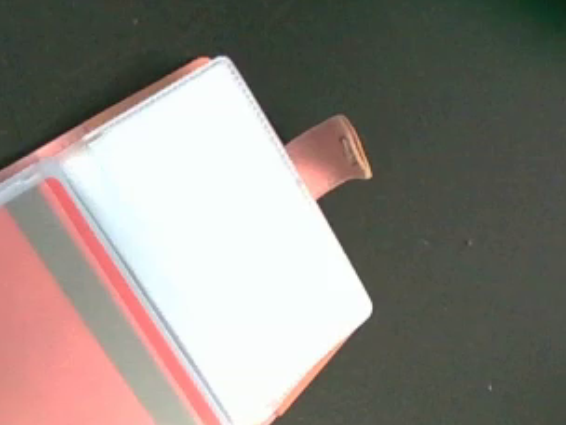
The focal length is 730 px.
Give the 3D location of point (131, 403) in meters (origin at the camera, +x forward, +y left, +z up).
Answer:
(0.181, 0.039, -0.049)

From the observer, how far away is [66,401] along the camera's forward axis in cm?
17.0

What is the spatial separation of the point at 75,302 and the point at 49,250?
0.048 ft

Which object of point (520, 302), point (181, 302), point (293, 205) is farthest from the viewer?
point (520, 302)

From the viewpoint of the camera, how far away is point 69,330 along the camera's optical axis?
0.577 feet

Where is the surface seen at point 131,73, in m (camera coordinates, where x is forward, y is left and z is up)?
(0.225, 0.047, 0.042)

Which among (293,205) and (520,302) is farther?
(520,302)

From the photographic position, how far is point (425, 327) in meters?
0.281

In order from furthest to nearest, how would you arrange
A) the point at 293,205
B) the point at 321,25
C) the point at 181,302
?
1. the point at 321,25
2. the point at 293,205
3. the point at 181,302

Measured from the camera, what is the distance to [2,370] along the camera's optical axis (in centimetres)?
16.1

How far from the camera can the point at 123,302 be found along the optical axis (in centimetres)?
18.9

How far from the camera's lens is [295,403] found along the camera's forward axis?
0.754 feet

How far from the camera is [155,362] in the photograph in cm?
19.0

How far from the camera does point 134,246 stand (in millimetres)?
199

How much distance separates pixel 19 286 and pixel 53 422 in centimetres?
3.4

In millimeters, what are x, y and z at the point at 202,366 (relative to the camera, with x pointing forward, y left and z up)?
(200, 23, -43)

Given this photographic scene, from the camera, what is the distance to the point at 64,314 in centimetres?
17.6

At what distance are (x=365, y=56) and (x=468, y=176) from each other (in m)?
0.070

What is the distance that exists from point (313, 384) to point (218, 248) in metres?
0.058

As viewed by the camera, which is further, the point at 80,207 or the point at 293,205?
the point at 293,205

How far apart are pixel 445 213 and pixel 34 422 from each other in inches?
7.79

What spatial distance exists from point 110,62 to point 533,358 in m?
0.218

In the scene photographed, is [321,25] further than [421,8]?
No
